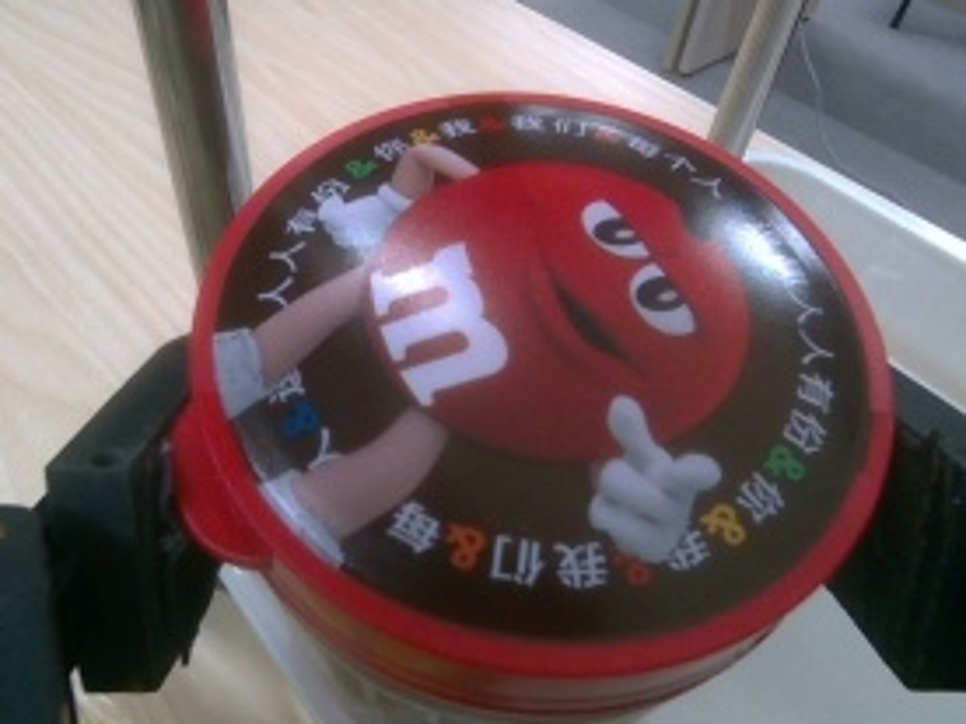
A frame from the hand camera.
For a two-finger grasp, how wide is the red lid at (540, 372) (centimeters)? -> 6.4 cm
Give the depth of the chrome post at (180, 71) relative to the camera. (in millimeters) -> 101 mm
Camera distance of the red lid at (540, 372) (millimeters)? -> 71 mm
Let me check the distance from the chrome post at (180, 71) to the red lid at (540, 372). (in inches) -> 2.6 in
